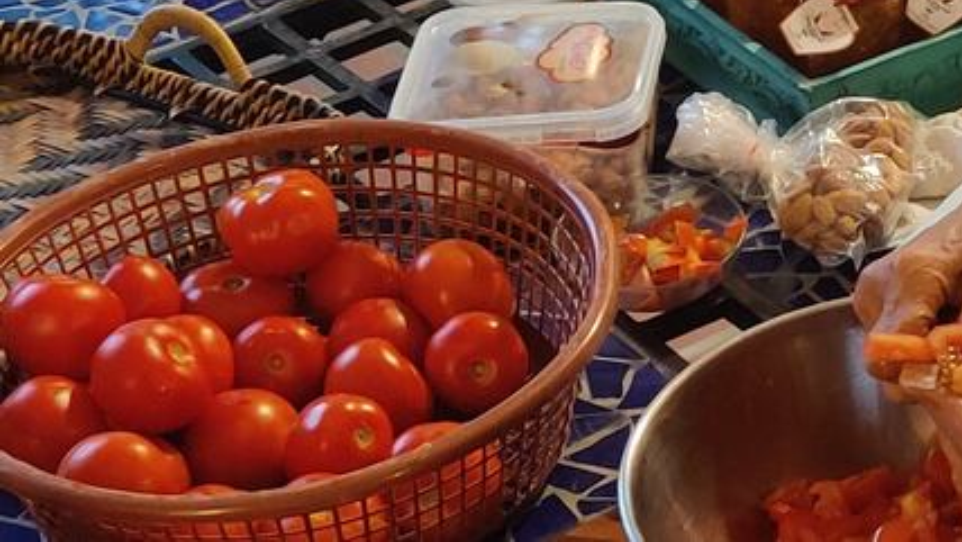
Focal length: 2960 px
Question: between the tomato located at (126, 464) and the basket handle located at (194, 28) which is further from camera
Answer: the basket handle

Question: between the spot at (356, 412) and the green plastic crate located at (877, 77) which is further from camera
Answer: the green plastic crate located at (877, 77)

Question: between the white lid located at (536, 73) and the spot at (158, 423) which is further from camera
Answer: the white lid located at (536, 73)

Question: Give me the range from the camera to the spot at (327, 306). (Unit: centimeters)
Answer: 176.8 centimeters

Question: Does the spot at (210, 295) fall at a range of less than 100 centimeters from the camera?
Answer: no

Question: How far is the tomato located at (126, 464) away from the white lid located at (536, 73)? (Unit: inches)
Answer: 17.8 inches

